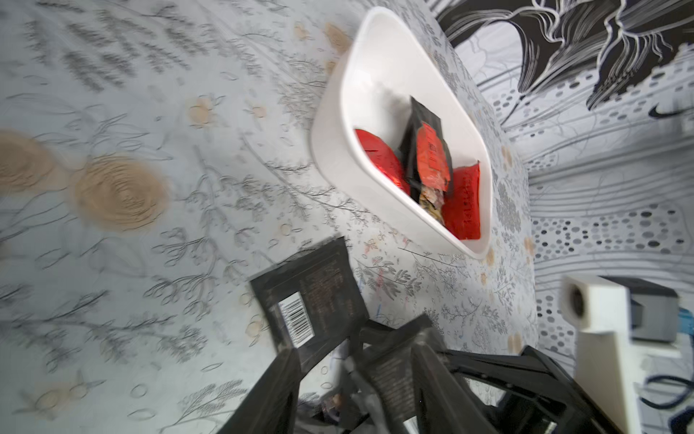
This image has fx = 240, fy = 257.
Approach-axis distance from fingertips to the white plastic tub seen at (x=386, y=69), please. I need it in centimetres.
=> 24.6 cm
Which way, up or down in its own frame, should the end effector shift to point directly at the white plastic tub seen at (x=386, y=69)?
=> up
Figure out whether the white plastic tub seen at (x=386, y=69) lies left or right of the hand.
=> right
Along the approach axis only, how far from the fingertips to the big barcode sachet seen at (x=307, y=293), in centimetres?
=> 8.6 cm
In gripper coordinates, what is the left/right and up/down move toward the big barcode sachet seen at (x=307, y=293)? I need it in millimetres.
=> left by 35 mm, down by 49 mm
